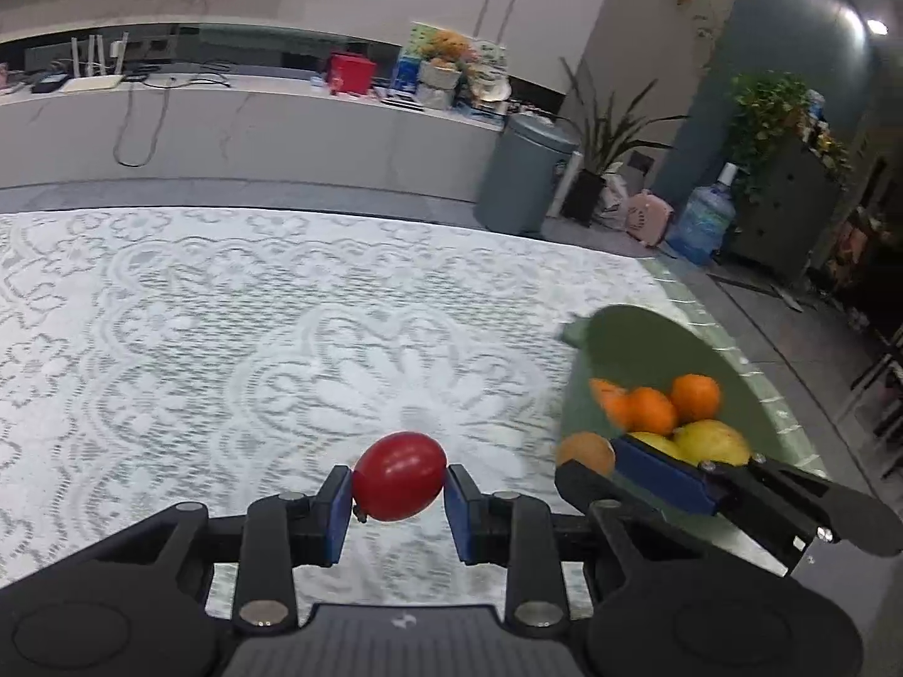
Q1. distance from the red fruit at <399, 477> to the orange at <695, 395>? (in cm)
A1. 29.3 centimetres.

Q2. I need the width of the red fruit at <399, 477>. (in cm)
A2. 3.3 centimetres.

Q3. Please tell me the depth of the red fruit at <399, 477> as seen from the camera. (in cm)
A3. 14.5 centimetres.

